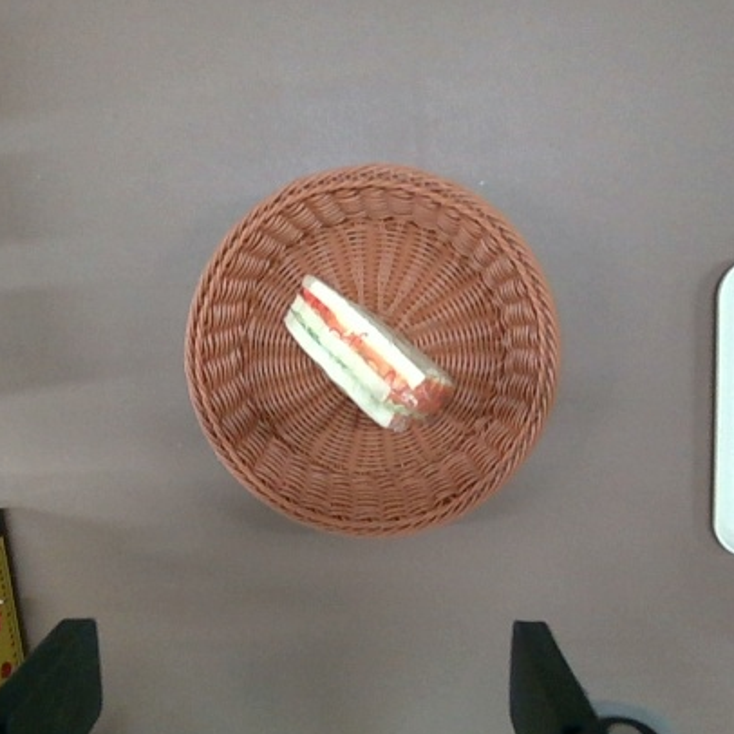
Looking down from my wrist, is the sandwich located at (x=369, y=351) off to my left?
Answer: No
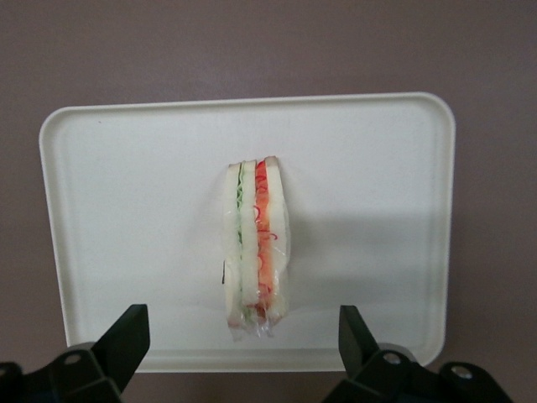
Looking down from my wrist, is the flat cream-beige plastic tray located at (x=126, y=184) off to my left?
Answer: Yes
